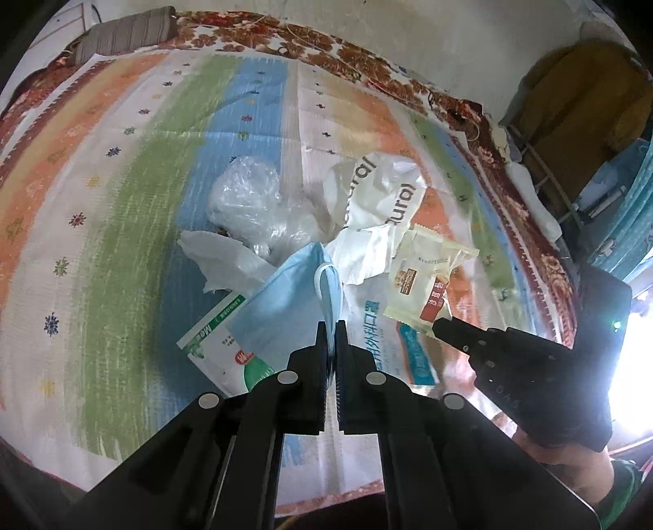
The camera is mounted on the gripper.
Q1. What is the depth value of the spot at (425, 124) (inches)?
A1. Roughly 26.9 inches.

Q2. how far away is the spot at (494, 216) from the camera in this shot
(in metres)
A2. It's roughly 0.572 metres from the lens.

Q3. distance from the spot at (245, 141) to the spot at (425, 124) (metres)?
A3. roughly 0.634 metres

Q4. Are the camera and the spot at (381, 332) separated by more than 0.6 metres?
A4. no

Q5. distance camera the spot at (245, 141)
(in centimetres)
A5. 32.1 centimetres from the camera.

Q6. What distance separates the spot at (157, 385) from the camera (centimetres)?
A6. About 15.3 centimetres.

